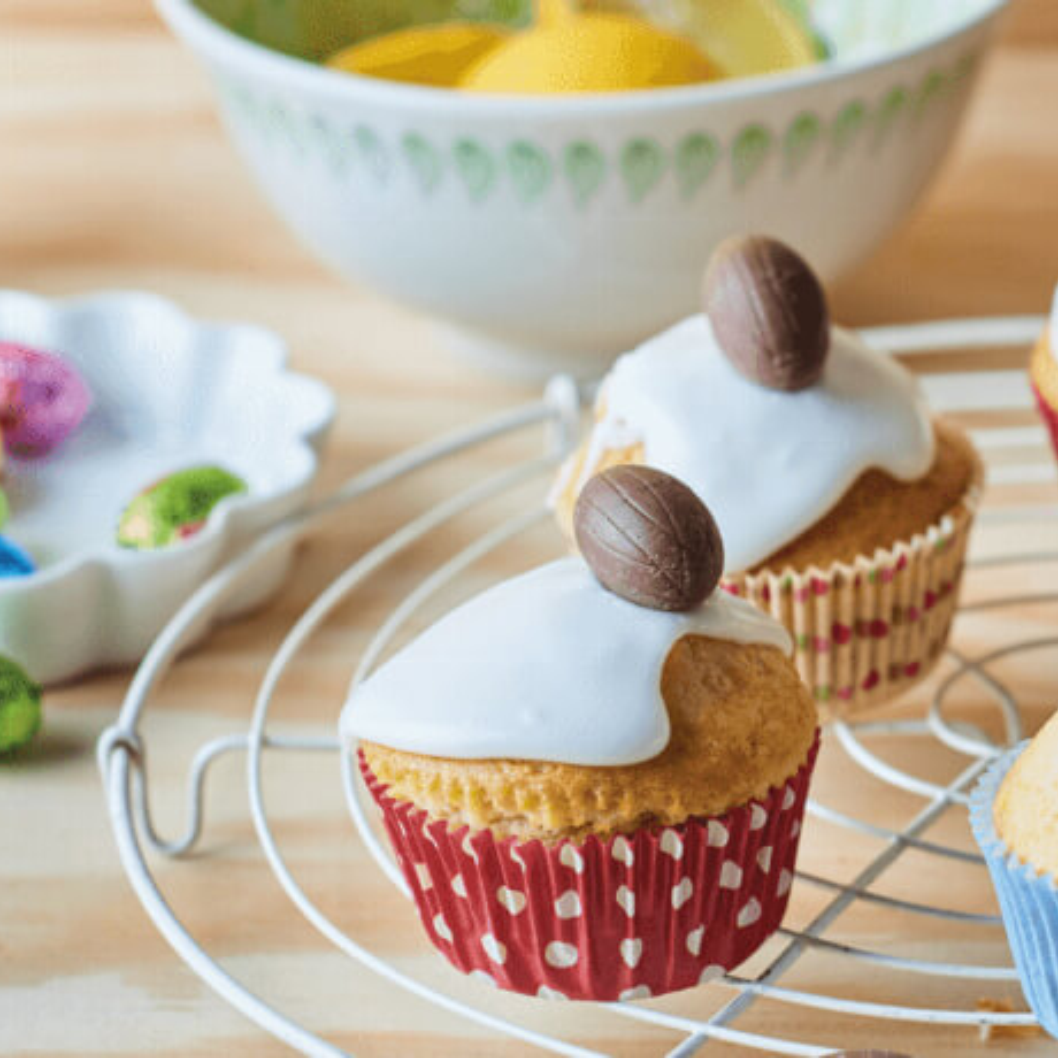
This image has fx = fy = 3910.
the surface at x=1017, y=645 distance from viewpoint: 71.1cm
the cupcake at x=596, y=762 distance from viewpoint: 57.8cm
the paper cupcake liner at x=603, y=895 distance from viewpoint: 59.1cm
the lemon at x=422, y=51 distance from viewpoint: 79.3cm
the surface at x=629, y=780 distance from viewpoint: 58.3cm
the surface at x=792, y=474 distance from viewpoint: 64.3cm
